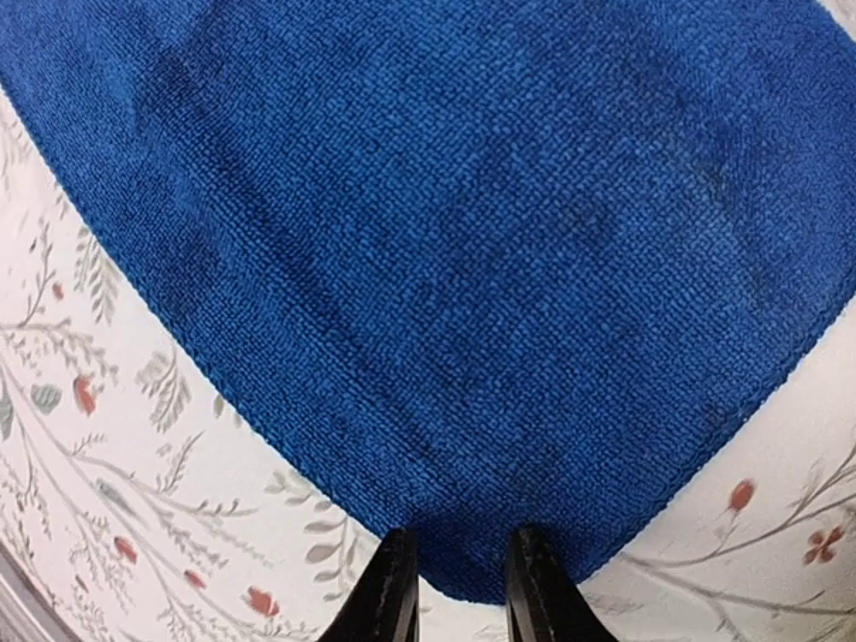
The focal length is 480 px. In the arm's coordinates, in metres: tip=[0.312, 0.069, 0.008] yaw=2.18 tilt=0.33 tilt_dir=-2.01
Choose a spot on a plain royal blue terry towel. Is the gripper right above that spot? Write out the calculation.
Plain royal blue terry towel: pixel (495, 232)
Spot straight below the gripper: (462, 542)
Error right in the image ≈ 0.007 m
Error up in the image ≈ 0.064 m
Image right, in the arm's axes = (cos(yaw), sin(yaw)) = (cos(2.18), sin(2.18)) = (-0.572, 0.820)
Image up, in the arm's axes = (-sin(yaw), cos(yaw)) = (-0.820, -0.572)
Move = error right · image right + error up · image up = 0.007 · (-0.572, 0.820) + 0.064 · (-0.820, -0.572) = (-0.056, -0.031) m
Goal = tip + move = (0.312, 0.069) + (-0.056, -0.031) = (0.256, 0.038) m
Distance to move = √((-0.056)² + (-0.031)²) = 0.064 m
Lined up (within 0.02 m)? 0.064 ≥ 0.02, so no
